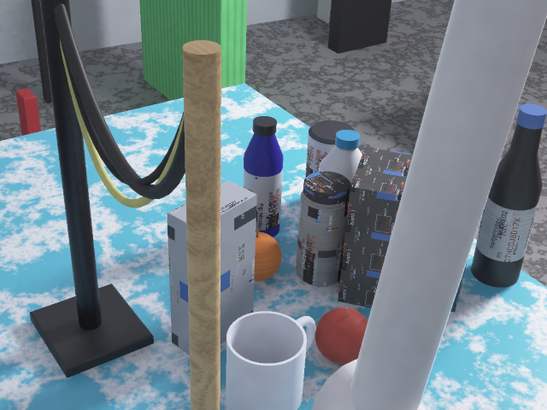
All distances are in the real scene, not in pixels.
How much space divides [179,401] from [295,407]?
118 millimetres

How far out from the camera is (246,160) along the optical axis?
101.2 cm

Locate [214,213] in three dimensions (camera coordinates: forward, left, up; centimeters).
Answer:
(54.7, 4.0, -0.6)

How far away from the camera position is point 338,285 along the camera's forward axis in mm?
987

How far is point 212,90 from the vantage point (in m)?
0.496

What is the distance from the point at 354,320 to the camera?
84.8 cm

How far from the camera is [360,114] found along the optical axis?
9.928 ft

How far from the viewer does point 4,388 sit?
822 mm

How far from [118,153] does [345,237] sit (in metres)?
0.332

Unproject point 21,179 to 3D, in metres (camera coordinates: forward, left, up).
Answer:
(1.168, 0.368, 0.037)

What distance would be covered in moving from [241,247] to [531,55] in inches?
16.79

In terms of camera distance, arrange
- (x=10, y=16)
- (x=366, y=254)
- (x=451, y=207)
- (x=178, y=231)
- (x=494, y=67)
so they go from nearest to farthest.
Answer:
(x=494, y=67) → (x=451, y=207) → (x=178, y=231) → (x=366, y=254) → (x=10, y=16)

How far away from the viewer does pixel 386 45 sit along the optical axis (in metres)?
3.633

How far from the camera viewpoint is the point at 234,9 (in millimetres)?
2574

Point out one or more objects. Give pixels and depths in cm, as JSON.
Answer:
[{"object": "box", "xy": [371, 222], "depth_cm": 89.0}, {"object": "jar", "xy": [322, 228], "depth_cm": 93.0}]

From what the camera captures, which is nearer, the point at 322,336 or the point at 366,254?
the point at 322,336

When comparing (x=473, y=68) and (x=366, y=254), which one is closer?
(x=473, y=68)

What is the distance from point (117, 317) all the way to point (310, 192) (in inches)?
10.25
